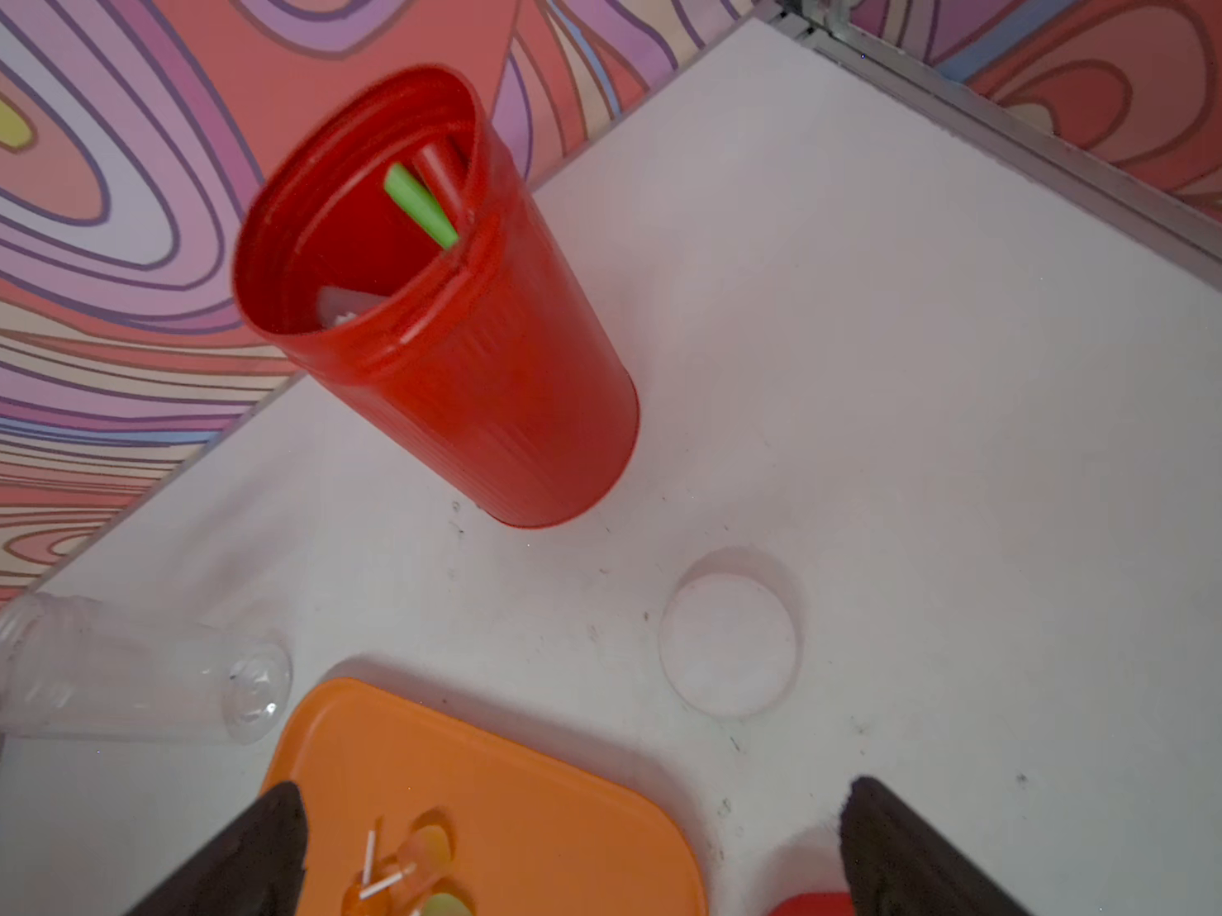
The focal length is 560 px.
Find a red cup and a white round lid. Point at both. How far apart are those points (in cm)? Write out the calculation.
Red cup: pixel (482, 366), depth ≈ 19.2 cm
White round lid: pixel (729, 638), depth ≈ 22.3 cm
Difference in the image plane ≈ 13.4 cm
Depth difference = 22.3 - 19.2 = 3.1 cm
Total distance = sqrt(difference in the image plane^2 + depth difference^2) = sqrt(13.4^2 + 3.1^2) = 13.8 cm
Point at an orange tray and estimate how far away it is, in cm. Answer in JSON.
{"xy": [575, 875], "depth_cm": 22.2}
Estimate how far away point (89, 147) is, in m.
0.32
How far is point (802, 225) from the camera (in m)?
0.30
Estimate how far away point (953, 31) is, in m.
0.33
